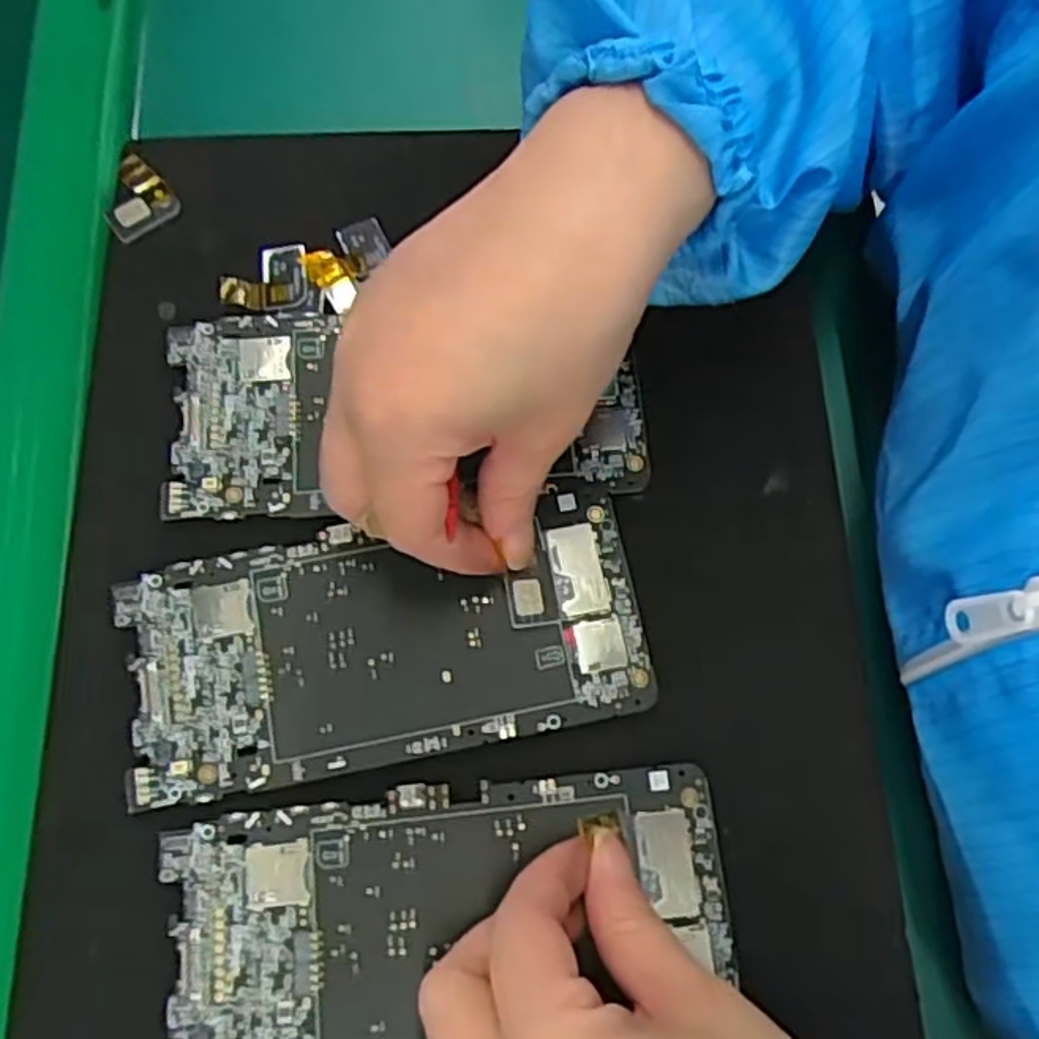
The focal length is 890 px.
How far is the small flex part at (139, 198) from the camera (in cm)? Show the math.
Opposite edges: (124, 154), (173, 219)
Real size ≈ 3.0 cm
Apparent size = √((173 - 124)² + (219 - 154)²) = 81 px
Distance from the camera = focal length × real size / apparent size = 890 × 3.0 / 81 = 33.0 cm
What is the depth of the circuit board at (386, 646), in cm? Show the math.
Opposite edges: (136, 698), (635, 592)
Real size ≈ 15.6 cm
Apparent size = √((635 - 136)² + (698 - 592)²) = 510 px
Distance from the camera = focal length × real size / apparent size = 890 × 15.6 / 510 = 27.2 cm
